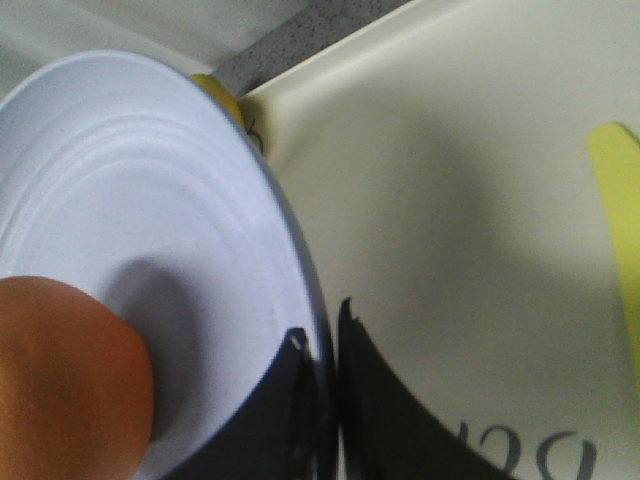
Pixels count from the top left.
> Tell me the distance between the camera and the spot at (x=88, y=59).
Options: 16.1 cm | 29.5 cm
16.1 cm
> Range to the spot at (x=62, y=131)?
Options: 72.2 cm | 19.2 cm | 37.2 cm
19.2 cm
> 20 cm — is the spot at (x=321, y=374) closer than that to the camera?
Options: No | Yes
Yes
> Depth reading at the spot at (x=463, y=355)?
Options: 38.9 cm | 18.0 cm | 26.5 cm | 12.2 cm
18.0 cm
> At what distance from the camera does the spot at (x=564, y=194) appear?
Options: 63.9 cm | 16.9 cm | 32.9 cm | 8.7 cm
16.9 cm
> The spot at (x=529, y=375): more than 25 cm from the lens or not?
Options: No | Yes
No
